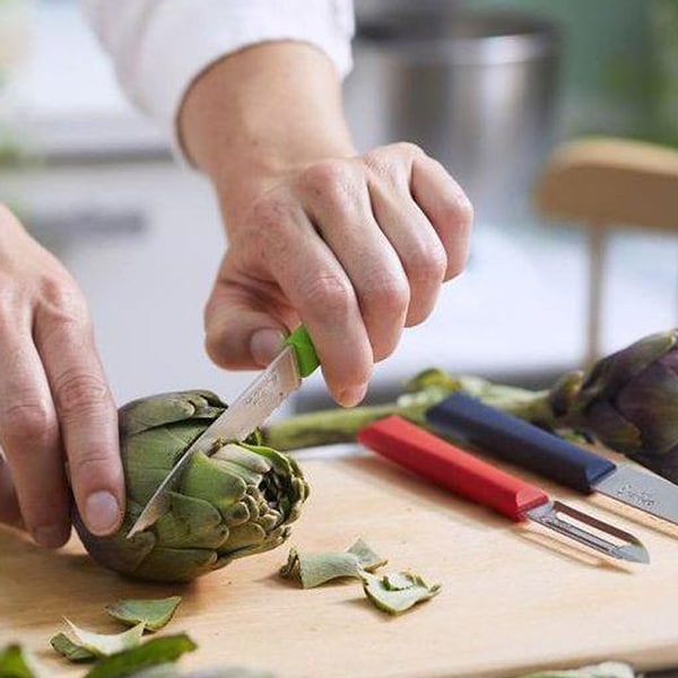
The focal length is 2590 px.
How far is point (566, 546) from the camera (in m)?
1.068
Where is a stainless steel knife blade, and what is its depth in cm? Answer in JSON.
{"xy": [240, 416], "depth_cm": 104.0}
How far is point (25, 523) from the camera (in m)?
1.077
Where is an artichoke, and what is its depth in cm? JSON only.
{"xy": [200, 497], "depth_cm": 100.9}
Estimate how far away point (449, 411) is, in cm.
116.6
